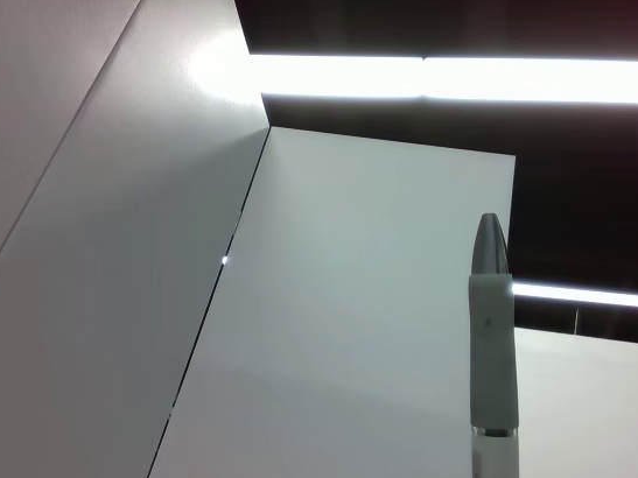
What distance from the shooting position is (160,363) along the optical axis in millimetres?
882

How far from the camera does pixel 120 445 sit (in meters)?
0.81

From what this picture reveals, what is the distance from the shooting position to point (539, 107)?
3448 millimetres

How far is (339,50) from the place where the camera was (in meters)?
3.68

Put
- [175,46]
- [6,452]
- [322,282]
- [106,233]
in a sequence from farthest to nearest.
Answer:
1. [322,282]
2. [175,46]
3. [106,233]
4. [6,452]

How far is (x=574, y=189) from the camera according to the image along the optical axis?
12.648ft

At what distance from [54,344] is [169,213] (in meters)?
0.25

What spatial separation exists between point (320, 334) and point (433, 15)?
2.67 metres

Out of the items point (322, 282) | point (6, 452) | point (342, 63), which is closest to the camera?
point (6, 452)

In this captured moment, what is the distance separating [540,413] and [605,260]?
5.258ft

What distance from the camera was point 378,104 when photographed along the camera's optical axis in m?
3.84

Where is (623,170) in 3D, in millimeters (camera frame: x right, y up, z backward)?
(1541, 346, -3607)

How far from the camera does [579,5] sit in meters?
3.03

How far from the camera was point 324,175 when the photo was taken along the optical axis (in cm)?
113.1

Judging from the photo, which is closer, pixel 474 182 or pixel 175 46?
pixel 175 46

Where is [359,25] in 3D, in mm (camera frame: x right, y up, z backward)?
(201, 1053, -3508)

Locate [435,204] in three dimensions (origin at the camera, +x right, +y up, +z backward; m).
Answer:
(0.177, 0.052, -1.075)

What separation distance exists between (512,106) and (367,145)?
2547 mm

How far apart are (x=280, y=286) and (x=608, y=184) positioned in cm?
314.7

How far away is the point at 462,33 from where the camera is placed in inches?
131.74

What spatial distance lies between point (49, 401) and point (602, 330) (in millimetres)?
4653

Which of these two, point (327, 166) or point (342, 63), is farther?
point (342, 63)

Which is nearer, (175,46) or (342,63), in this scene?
(175,46)
